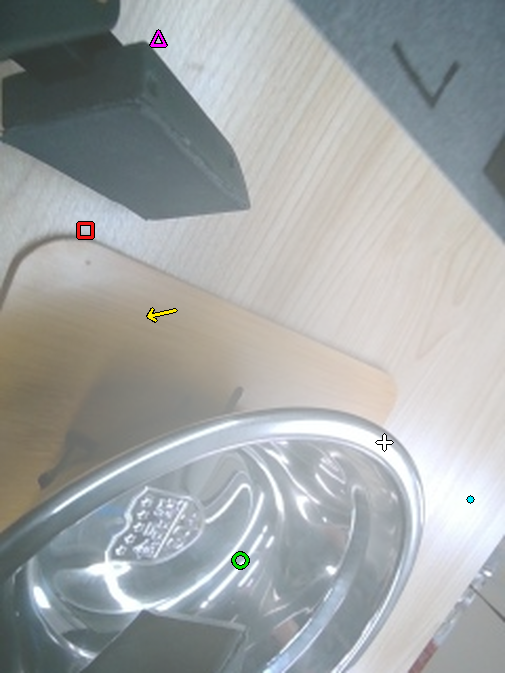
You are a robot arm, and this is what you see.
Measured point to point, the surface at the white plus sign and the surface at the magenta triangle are 9.8 cm apart.
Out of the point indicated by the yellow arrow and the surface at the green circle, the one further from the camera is the surface at the green circle.
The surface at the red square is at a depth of 10.6 cm.
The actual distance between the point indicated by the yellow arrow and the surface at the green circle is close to 9.3 cm.
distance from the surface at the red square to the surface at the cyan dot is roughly 25.5 cm
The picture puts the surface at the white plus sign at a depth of 9.6 cm.
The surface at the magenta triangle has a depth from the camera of 10.1 cm.
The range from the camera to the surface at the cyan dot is 25.9 cm.
